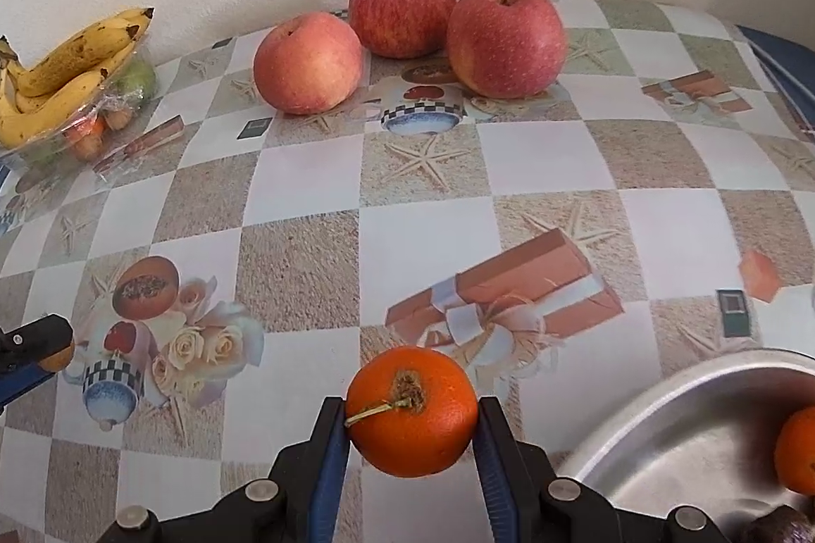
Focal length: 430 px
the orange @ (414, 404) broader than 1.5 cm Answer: yes
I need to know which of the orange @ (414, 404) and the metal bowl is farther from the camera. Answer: the metal bowl
